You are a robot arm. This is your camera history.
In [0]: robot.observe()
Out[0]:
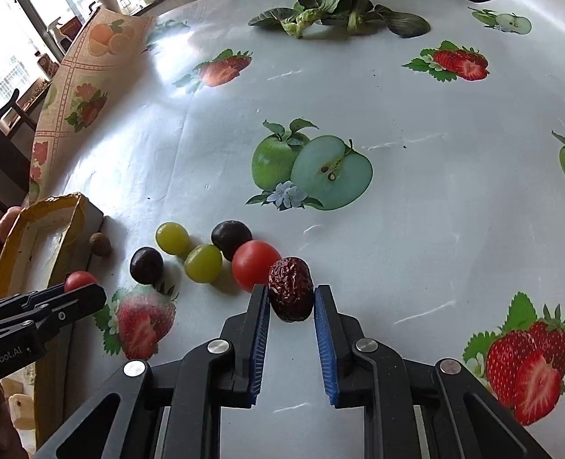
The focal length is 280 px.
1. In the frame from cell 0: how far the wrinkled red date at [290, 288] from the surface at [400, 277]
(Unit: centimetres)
6.7 centimetres
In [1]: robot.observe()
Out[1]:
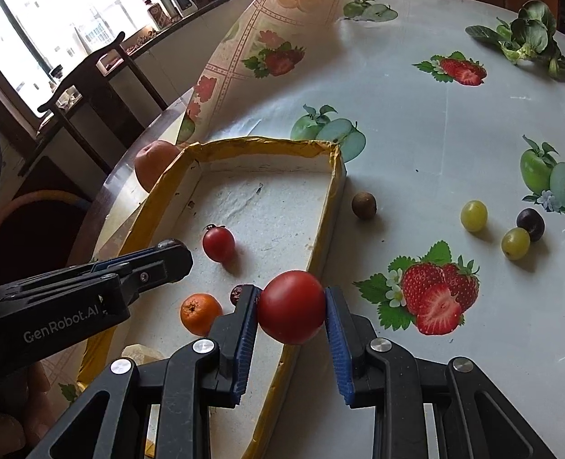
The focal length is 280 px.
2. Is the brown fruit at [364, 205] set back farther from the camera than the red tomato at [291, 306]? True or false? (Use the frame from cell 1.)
True
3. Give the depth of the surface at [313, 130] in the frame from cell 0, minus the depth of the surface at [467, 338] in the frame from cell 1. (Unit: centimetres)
5.6 centimetres
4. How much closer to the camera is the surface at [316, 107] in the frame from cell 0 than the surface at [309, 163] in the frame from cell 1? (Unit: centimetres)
4.9 centimetres
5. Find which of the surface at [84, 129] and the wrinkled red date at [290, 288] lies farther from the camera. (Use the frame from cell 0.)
The surface at [84, 129]
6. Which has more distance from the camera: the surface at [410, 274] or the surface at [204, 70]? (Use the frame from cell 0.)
The surface at [204, 70]
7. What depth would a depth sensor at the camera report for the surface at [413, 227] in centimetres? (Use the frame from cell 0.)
15.5 centimetres
